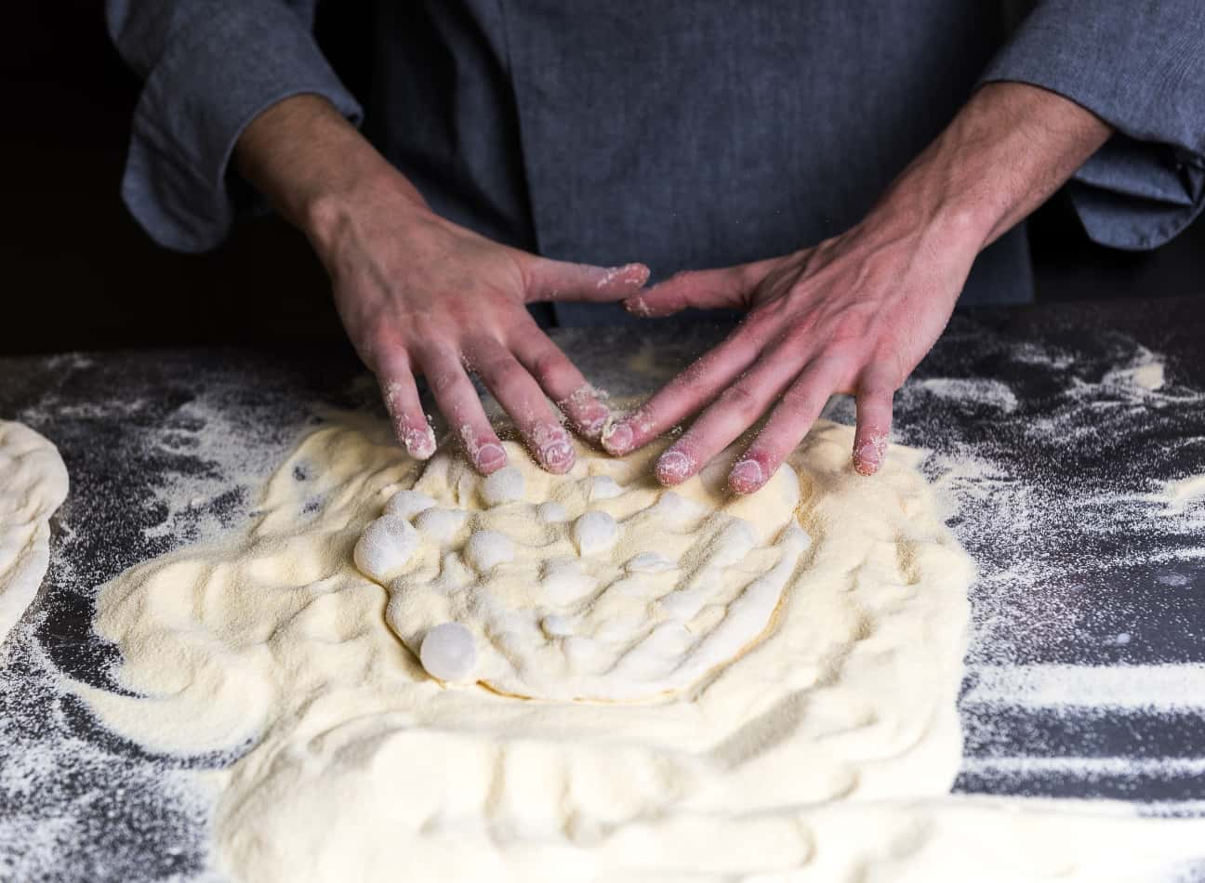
Q: Which is the more faraway one, the dough @ column 591, row 573 or the point at column 33, row 466?
A: the point at column 33, row 466
Q: Please tell me the depth of the point at column 575, row 703 as seen from the camera.
A: 0.809 m
Q: From this vantage point, how far off is the point at column 302, row 735?
A: 0.800 m
Q: From this vantage point, how far off is the point at column 510, row 199?
A: 1.176 m
Q: What's the length of the vector from the dough @ column 591, row 573 to the point at column 575, row 703?
A: 0.087 m
Q: The point at column 510, row 199 to the point at column 302, row 735, how far?
A: 0.477 m
